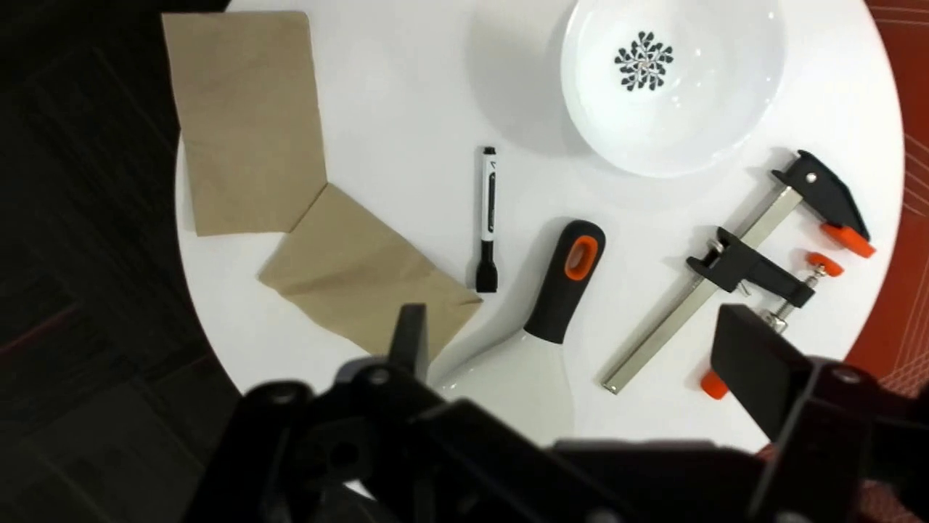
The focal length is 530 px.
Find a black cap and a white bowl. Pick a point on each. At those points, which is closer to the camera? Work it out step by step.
Black cap: pixel (487, 274), depth ≈ 45.4 cm
White bowl: pixel (689, 109), depth ≈ 41.2 cm
Comparison: 41.2 < 45.4
Answer: white bowl
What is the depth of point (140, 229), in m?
1.095
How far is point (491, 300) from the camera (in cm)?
46.9
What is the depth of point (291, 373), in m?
0.477
